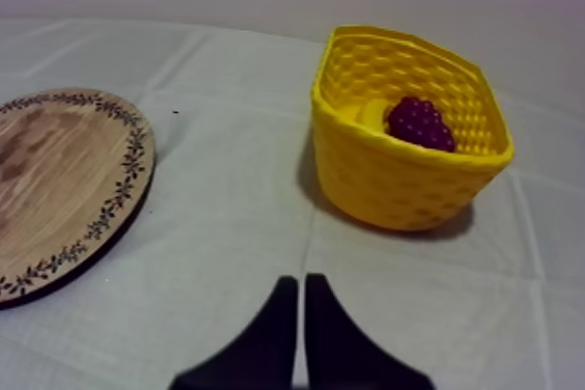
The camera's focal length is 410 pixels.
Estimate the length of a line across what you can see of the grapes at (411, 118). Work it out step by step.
True span ~ 7.5 cm
Opposite edges: (388, 111), (452, 132)
Apparent span = sqrt((452 - 388)**2 + (132 - 111)**2) = 67 px
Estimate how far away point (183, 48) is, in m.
0.547
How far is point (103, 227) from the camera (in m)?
0.299
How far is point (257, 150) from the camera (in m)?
0.411
